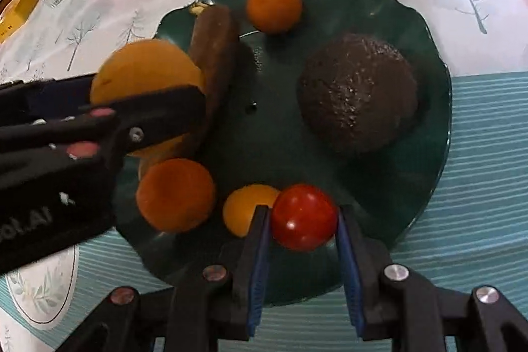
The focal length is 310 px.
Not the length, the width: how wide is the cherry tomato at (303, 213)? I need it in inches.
1.0
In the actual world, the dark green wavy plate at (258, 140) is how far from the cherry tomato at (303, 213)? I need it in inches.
3.4
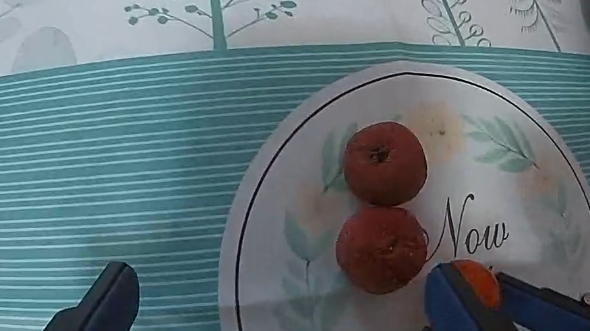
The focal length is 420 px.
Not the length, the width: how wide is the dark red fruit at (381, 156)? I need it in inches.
1.2
